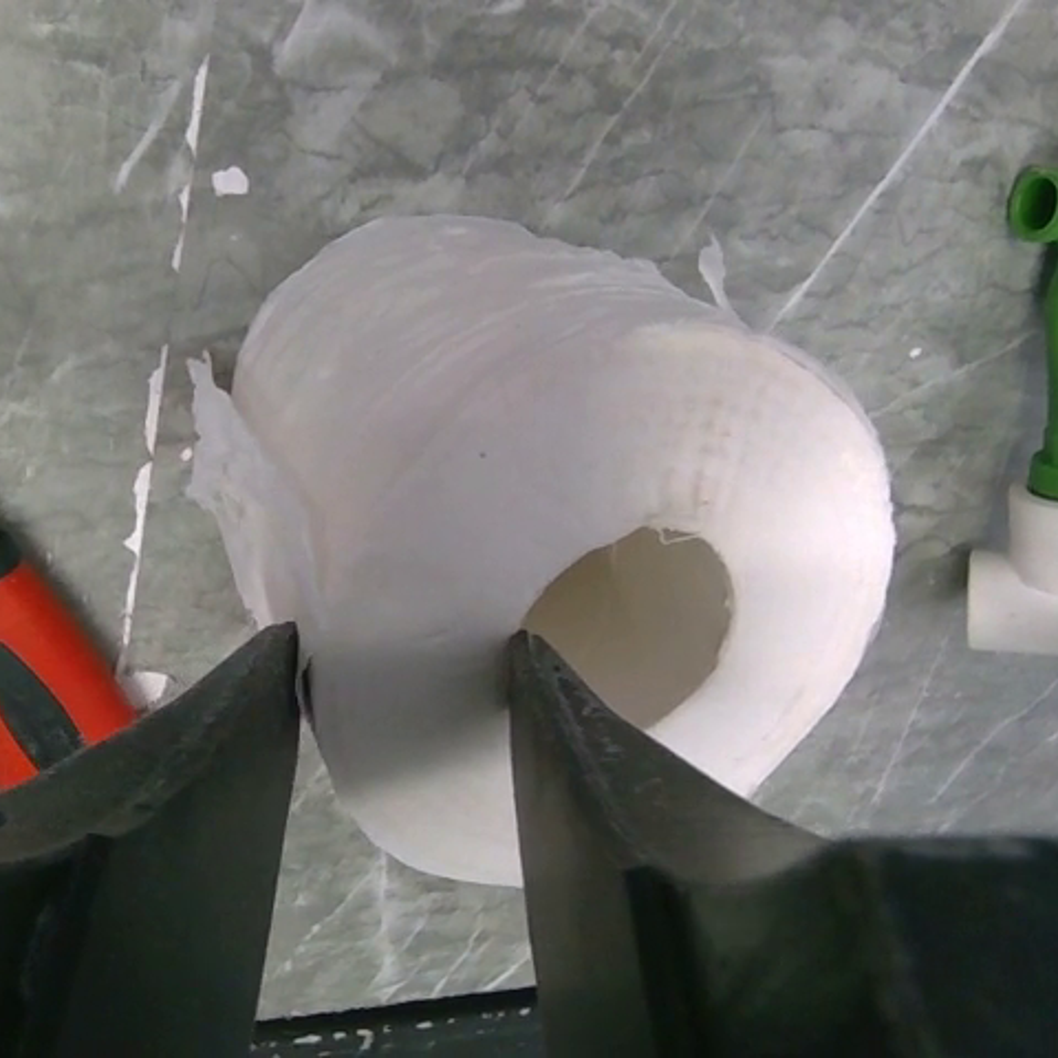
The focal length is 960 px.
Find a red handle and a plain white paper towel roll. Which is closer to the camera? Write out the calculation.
Red handle: at (34, 699), depth ≈ 21.7 cm
Plain white paper towel roll: at (512, 441), depth ≈ 12.6 cm
Comparison: 12.6 < 21.7
Answer: plain white paper towel roll
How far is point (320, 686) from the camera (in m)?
0.137
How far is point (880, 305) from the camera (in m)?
0.268
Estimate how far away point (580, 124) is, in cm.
21.7
